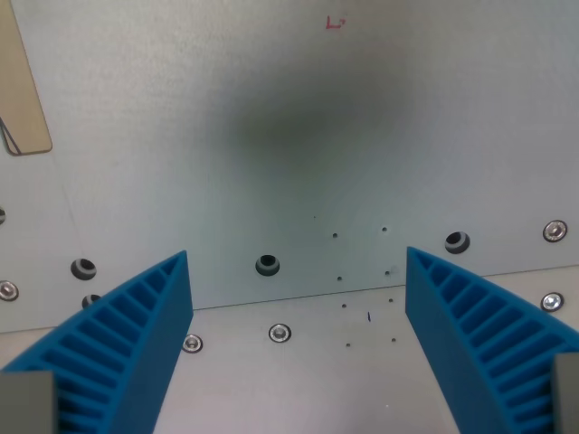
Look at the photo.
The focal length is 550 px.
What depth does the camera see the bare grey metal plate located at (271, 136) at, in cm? 37.0cm.
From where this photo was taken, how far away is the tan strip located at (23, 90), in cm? 35.4cm.
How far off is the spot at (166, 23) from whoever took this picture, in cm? 33.9cm.
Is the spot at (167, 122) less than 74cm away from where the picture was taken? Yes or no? Yes.
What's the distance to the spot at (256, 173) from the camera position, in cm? 38.1cm.
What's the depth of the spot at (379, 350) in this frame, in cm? 44.5cm.
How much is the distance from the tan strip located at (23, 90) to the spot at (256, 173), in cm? 15.7cm.
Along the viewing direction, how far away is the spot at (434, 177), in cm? 38.6cm.
